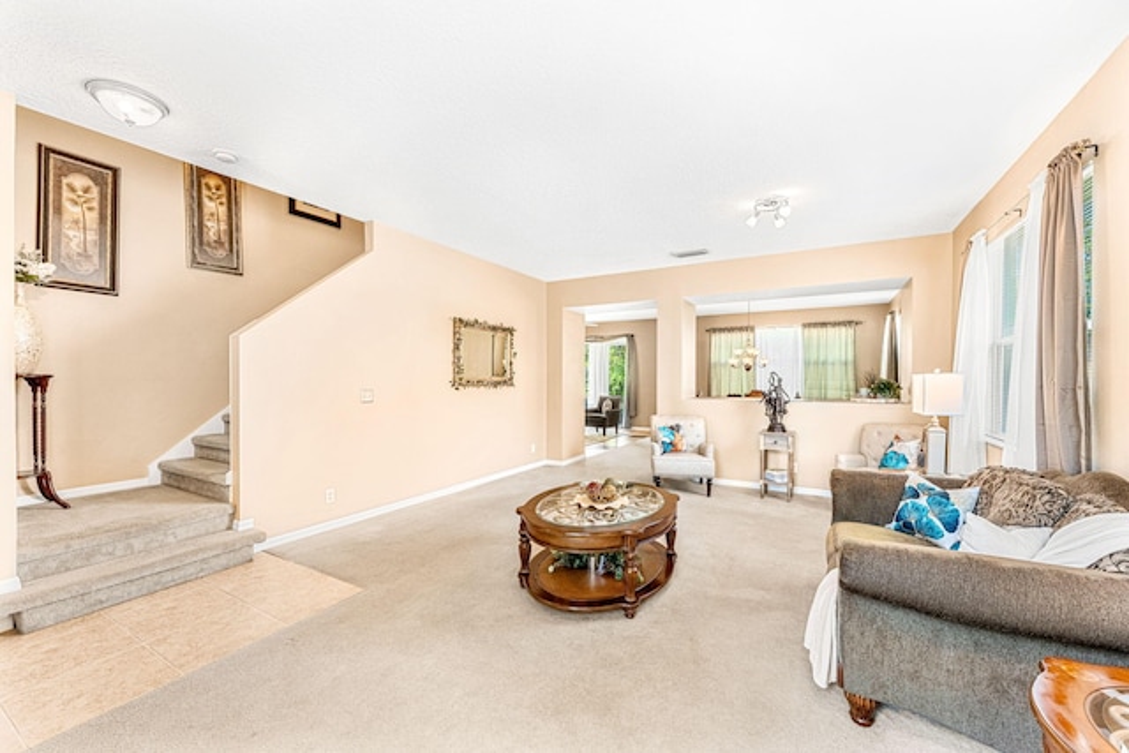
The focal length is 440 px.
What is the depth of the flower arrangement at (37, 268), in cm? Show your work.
Opposite edges: (13, 265), (55, 265)
Real span: about 26.5 cm
Span in pixels = 55 - 13 = 42 px
Distance = focal length * real span / span in pixels = 440 * 26.5 / 42 = 277.6 cm
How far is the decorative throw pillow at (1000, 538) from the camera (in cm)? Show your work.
Opposite edges: (960, 530), (1043, 546)
Real span: about 35.3 cm
Span in pixels = sqrt((1043 - 960)^2 + (546 - 530)^2) = 85 px
Distance = focal length * real span / span in pixels = 440 * 35.3 / 85 = 182.7 cm
